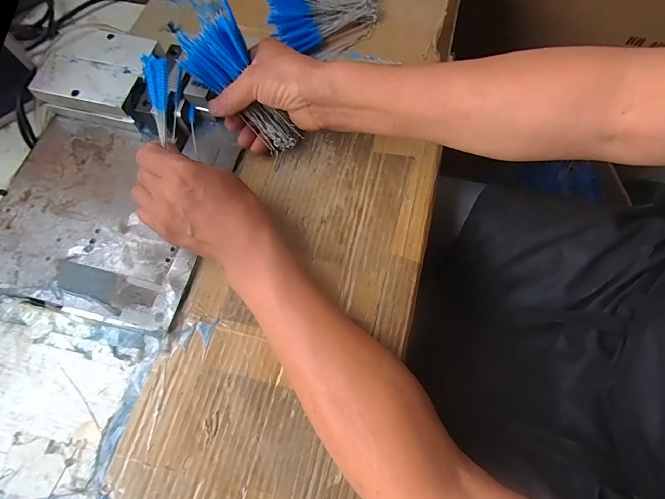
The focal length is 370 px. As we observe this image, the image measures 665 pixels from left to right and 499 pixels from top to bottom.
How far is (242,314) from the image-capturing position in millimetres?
347

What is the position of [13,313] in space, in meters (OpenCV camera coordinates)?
(-0.310, 0.062, 0.357)

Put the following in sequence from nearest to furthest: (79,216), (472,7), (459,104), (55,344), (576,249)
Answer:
1. (459,104)
2. (55,344)
3. (79,216)
4. (576,249)
5. (472,7)

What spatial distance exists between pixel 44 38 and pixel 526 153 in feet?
1.96

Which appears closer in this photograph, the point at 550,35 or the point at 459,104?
the point at 459,104

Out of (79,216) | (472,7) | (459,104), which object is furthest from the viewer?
(472,7)

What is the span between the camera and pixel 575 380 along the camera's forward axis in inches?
15.03

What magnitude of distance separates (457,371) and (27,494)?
41.7 cm

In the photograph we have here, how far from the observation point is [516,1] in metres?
0.69

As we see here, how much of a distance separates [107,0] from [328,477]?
65.2cm

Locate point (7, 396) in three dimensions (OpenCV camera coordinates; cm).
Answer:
(-29.2, 13.2, 33.0)

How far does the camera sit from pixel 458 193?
0.46m

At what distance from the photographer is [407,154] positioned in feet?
1.34

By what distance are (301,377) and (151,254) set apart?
0.648 ft

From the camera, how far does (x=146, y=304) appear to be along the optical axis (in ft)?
1.13

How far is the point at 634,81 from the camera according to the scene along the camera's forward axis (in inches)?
10.07

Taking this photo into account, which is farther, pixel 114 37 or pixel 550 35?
pixel 550 35

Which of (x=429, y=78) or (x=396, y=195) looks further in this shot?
(x=396, y=195)

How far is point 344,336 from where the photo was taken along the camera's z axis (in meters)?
0.29

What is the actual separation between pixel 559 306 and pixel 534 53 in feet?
0.89

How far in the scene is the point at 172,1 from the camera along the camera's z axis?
0.50 m

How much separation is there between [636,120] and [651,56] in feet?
0.15

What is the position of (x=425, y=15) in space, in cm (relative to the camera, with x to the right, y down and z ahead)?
(12.1, -30.5, 47.9)
